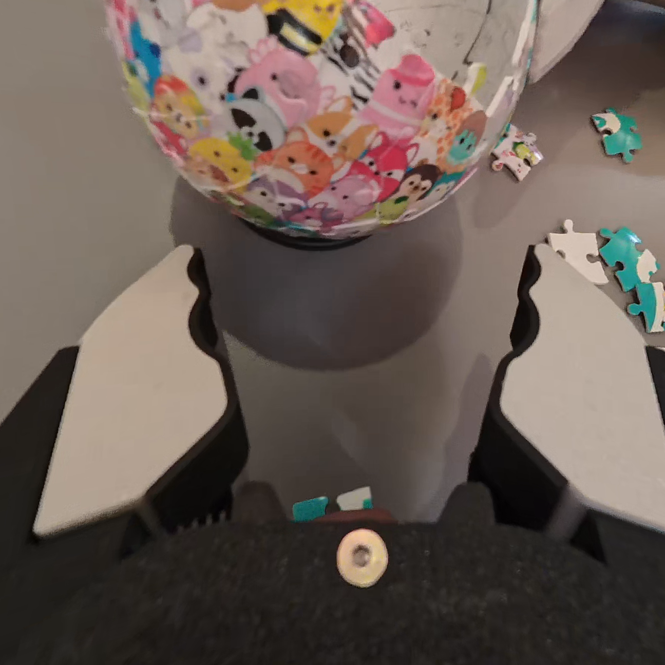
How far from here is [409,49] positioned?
0.254 feet

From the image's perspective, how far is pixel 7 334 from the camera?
6.48 inches

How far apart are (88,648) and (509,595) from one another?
0.145 ft

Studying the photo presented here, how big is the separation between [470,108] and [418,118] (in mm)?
16

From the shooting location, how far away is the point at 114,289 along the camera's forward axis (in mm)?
172

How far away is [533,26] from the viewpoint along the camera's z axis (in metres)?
0.098

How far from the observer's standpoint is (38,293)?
0.168 m

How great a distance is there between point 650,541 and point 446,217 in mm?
165

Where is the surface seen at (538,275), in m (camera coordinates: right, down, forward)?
(0.053, -0.015, 0.100)

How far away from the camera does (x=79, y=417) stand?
0.077 m

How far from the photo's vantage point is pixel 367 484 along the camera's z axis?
0.550ft

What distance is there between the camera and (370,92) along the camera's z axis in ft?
0.268

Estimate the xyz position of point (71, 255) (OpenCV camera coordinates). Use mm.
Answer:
(-102, -33, 173)

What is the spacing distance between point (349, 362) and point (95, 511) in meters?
0.119

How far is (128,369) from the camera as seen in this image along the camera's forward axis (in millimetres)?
85

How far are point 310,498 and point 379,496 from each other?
0.026 meters

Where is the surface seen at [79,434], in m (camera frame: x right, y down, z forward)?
(-0.040, 0.015, 0.075)

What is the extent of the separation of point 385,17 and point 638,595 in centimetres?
10.0
